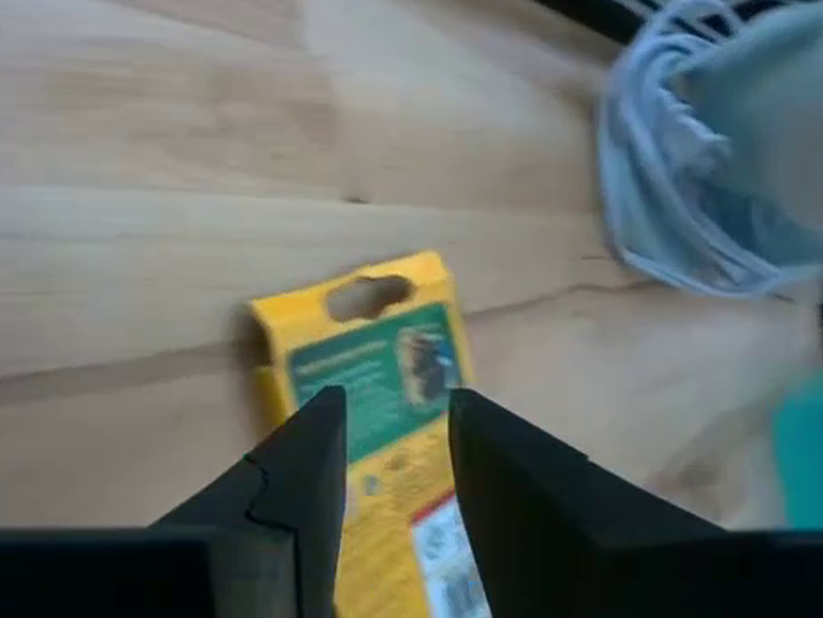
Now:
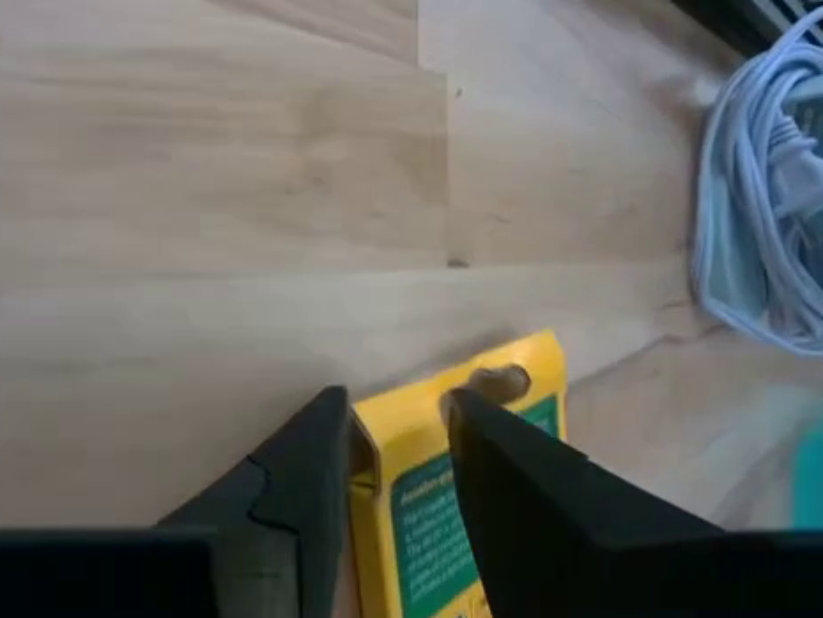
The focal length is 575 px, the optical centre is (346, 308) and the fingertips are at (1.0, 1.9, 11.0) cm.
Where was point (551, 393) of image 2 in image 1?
[437, 300]
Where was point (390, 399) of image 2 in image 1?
[284, 298]
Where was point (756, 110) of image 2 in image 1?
[637, 87]
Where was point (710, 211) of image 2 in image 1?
[613, 176]
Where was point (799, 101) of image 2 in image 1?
[674, 77]
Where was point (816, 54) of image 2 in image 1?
[686, 40]
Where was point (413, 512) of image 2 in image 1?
[310, 383]
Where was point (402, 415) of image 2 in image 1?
[295, 309]
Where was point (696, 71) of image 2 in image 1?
[579, 64]
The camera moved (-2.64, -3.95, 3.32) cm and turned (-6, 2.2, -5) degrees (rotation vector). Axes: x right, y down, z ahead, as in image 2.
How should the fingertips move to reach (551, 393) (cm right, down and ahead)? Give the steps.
Match in image 1: (437, 300)
Lens distortion: small
Corrected for the turn = (437, 300) rotated by (6, -2.2, 5) degrees = (418, 247)
Shift in y = 247 - 393 = -146 px
Pixels from centre = 247 - 308 = -61 px
Depth = (focal length × move down - pixels from centre × move ahead) / shift = (575 × (-3.95) - (-61) × 3.32) / (-146) = (-2271.25 - (-202.52)) / (-146) = -2068.73 / (-146) = 14.2 cm
Right of the camera = (x - centre x) × depth / focal length = (551 - 346) × 14.2 / 575 = 5.1 cm
Down from the camera = (y - centre y) × depth / focal length = (393 - 308) × 14.2 / 575 = 2.1 cm
Offset = (right, down, depth) - fingertips = (5.1, 2.1, 14.2) - (1.0, 1.9, 11.0) = (4.1, 0.2, 3.2) cm
Between the fingers? no
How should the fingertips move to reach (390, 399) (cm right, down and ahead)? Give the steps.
Match in image 1: (284, 298)
Lens distortion: small
Corrected for the turn = (284, 298) rotated by (6, -2.2, 5) degrees = (265, 231)
Shift in y = 231 - 399 = -168 px
Pixels from centre = 231 - 308 = -77 px
Depth = (focal length × move down - pixels from centre × move ahead) / shift = (575 × (-3.95) - (-77) × 3.32) / (-168) = (-2271.25 - (-255.64)) / (-168) = -2015.61 / (-168) = 12.0 cm
Right of the camera = (x - centre x) × depth / focal length = (390 - 346) × 12.0 / 575 = 0.9 cm
Down from the camera = (y - centre y) × depth / focal length = (399 - 308) × 12.0 / 575 = 1.9 cm
Offset = (right, down, depth) - fingertips = (0.9, 1.9, 12.0) - (1.0, 1.9, 11.0) = (-0.1, 0.0, 1.0) cm
Between the fingers? maybe
